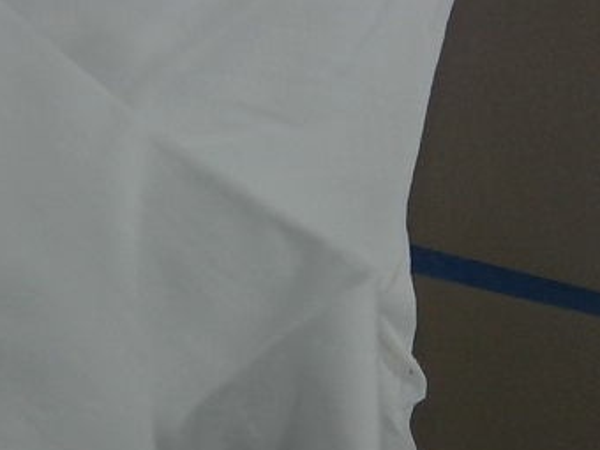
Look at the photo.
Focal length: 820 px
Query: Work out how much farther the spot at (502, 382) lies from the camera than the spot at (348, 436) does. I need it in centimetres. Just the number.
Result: 8.3
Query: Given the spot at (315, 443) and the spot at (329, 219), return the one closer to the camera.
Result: spot at (315, 443)
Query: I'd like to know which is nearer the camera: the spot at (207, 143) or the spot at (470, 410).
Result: spot at (207, 143)
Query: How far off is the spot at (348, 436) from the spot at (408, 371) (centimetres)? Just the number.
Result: 4.7
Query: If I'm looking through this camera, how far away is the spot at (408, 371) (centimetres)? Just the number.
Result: 26.6
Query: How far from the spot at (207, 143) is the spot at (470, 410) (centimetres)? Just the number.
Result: 14.0
